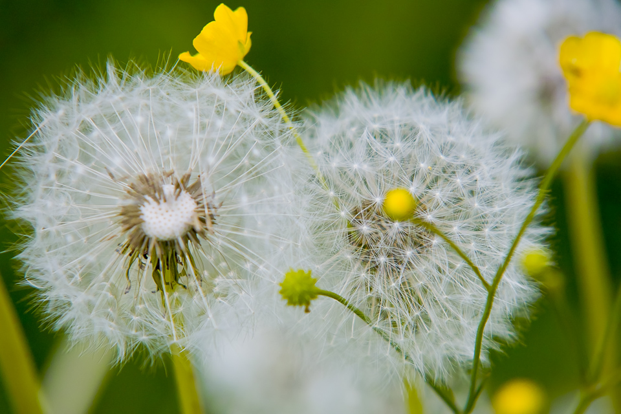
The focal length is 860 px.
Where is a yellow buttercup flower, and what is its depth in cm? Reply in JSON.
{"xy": [221, 41], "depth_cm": 14.5}
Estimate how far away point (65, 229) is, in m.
0.157
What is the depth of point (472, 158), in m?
0.161
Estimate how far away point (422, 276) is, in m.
0.156
